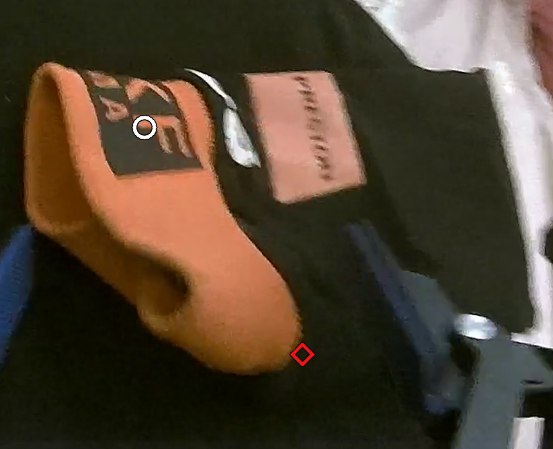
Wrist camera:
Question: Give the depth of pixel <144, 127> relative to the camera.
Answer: 11.6 cm

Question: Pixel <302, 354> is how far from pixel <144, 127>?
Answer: 8.5 cm

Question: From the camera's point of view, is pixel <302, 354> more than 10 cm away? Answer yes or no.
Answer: yes

